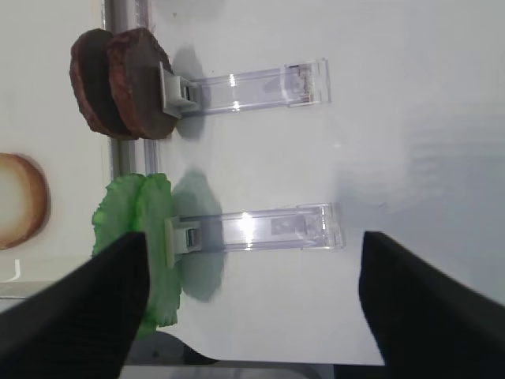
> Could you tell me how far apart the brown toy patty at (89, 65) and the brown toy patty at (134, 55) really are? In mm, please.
35 mm
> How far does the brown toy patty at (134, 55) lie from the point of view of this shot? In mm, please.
286 mm
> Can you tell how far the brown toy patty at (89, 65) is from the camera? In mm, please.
290 mm
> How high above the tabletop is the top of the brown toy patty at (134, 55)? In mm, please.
95 mm
